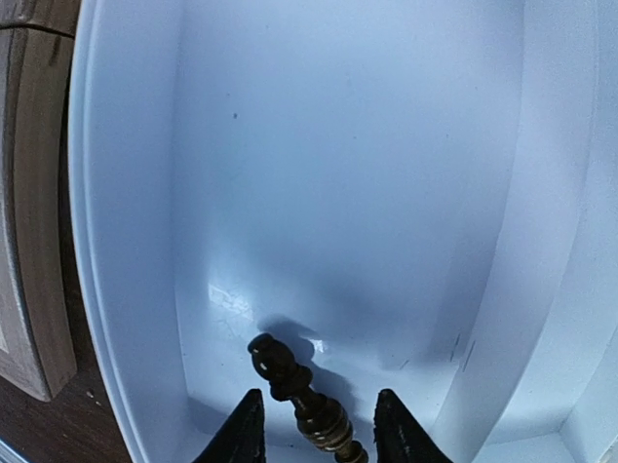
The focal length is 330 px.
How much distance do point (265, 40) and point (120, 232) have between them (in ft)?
0.199

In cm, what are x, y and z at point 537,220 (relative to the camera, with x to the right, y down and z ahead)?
(6.1, -0.3, 7.3)

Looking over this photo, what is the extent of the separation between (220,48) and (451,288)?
0.318ft

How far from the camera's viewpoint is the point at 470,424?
8.7 centimetres

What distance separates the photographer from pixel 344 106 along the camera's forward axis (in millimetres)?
82

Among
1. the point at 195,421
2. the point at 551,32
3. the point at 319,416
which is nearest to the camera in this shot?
the point at 551,32

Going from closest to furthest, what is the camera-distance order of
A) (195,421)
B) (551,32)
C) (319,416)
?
(551,32)
(319,416)
(195,421)

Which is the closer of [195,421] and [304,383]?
[304,383]

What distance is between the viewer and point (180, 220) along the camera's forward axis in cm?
9.3

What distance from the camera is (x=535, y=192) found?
75mm

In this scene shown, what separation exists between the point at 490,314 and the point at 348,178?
61 millimetres

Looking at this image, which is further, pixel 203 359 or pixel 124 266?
pixel 203 359

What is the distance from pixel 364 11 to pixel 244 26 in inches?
1.28

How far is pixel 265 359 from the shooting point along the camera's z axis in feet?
0.308

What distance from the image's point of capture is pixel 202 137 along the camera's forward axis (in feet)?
0.282

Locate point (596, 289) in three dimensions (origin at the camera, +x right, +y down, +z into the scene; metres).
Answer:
(0.111, 0.023, 0.093)

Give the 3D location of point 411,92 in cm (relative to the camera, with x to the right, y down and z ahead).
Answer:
(2.7, -3.7, 7.9)

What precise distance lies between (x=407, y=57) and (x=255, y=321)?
0.089 m

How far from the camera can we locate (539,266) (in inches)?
2.81

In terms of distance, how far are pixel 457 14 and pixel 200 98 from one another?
0.076m

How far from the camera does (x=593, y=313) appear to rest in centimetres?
9.6

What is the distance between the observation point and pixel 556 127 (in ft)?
0.216

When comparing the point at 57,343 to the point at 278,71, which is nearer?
the point at 278,71
